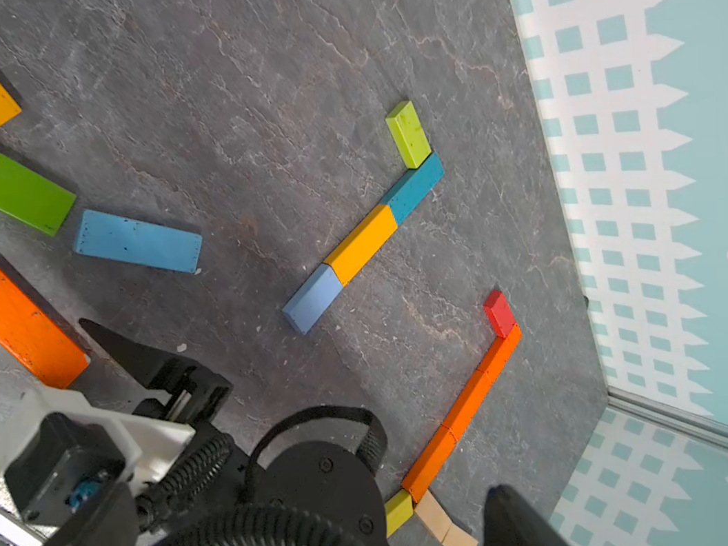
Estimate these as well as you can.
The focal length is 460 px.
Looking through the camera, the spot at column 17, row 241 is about 28 cm away.
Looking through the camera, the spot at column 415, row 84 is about 50 cm away.
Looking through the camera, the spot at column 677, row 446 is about 97 cm away.
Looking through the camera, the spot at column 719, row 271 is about 74 cm away.
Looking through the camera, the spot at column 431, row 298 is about 58 cm away.
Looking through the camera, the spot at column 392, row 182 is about 50 cm away.
